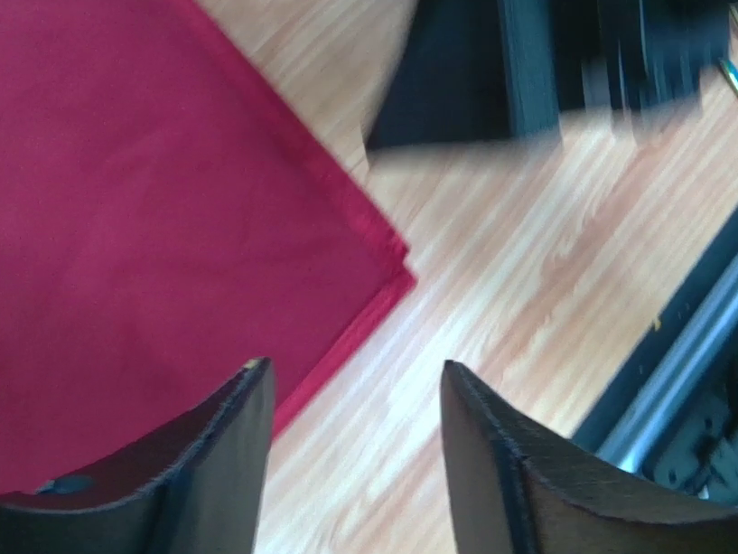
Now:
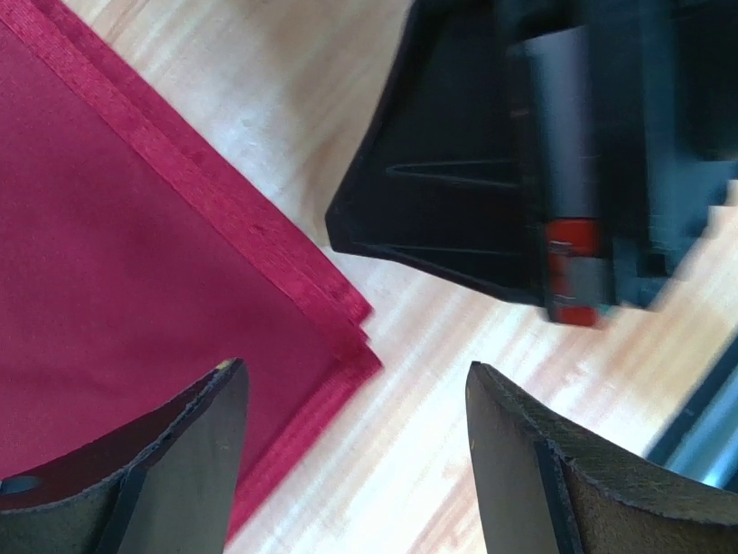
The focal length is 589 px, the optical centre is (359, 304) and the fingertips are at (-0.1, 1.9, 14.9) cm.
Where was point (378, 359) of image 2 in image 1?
[417, 277]
